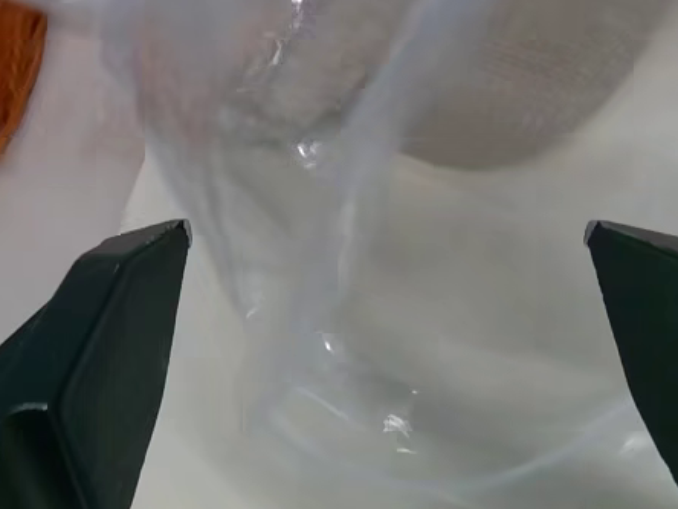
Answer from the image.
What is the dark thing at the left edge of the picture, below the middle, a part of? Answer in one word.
Gripper

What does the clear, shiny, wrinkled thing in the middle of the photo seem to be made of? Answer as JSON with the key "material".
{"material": "plastic"}

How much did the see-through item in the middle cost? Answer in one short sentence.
I can't tell its price from the photo.

does the spot located at (x=539, y=43) exceed 0.13 meters in distance from the camera
(Y/N)
Y.

